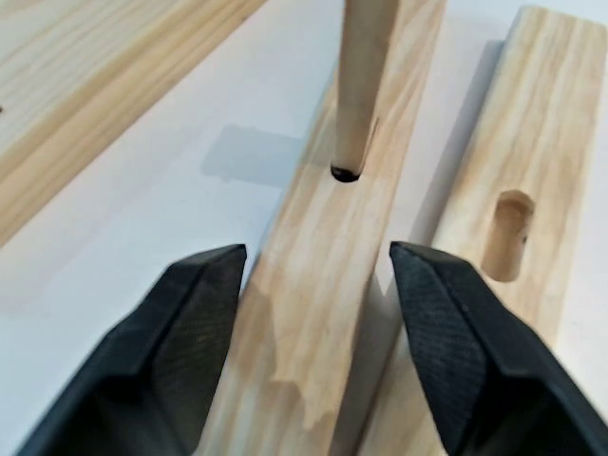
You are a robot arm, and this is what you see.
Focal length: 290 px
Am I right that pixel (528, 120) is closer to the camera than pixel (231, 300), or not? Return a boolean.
false
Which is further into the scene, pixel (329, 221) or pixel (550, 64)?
pixel (550, 64)
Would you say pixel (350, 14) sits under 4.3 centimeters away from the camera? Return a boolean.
false
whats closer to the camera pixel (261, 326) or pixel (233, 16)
pixel (261, 326)
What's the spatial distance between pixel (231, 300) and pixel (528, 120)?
13.6 centimeters
